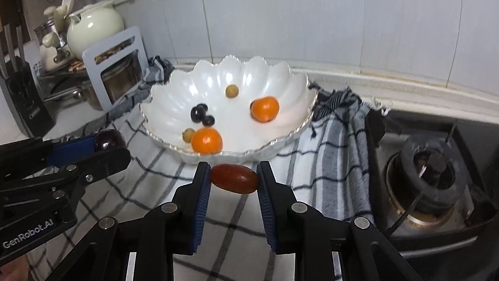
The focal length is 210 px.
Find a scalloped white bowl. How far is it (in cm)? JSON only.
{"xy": [248, 139], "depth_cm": 32.8}
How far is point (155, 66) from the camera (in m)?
0.506
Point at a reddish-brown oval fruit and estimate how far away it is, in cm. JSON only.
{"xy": [234, 178], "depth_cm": 11.4}
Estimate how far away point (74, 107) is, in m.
0.524
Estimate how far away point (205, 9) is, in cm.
43.2
